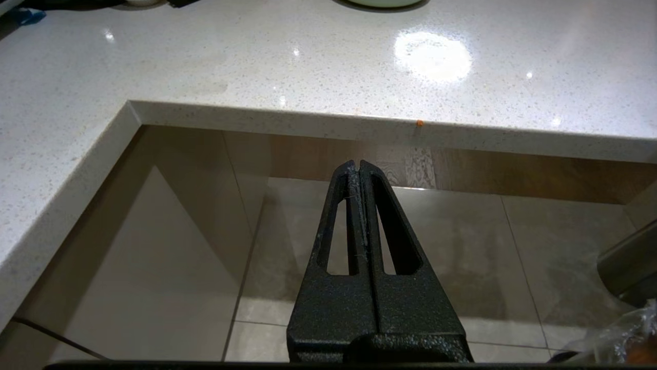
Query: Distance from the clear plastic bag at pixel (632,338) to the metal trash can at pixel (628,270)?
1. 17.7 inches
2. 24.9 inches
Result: 1
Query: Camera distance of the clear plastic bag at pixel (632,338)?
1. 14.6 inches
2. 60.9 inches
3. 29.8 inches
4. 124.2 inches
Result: 3
